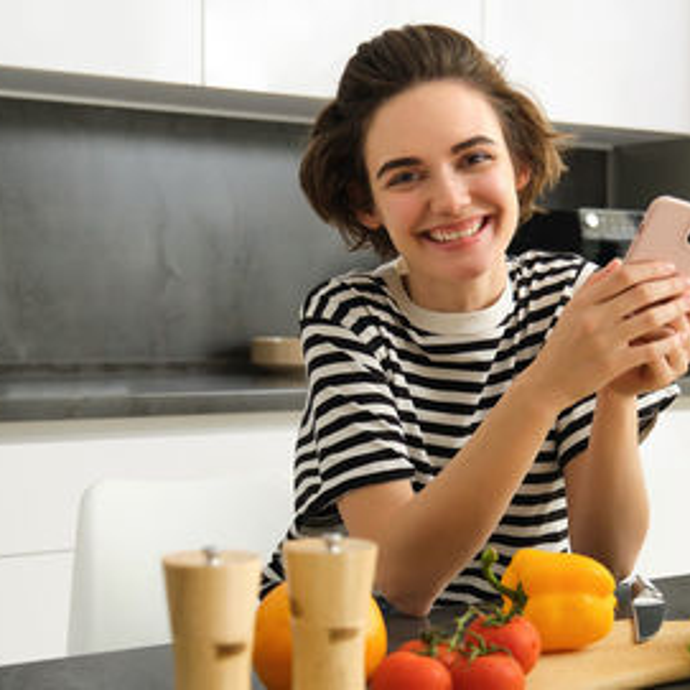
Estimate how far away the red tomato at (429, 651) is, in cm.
84.0
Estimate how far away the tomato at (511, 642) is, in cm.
88.1
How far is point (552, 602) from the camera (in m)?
0.963
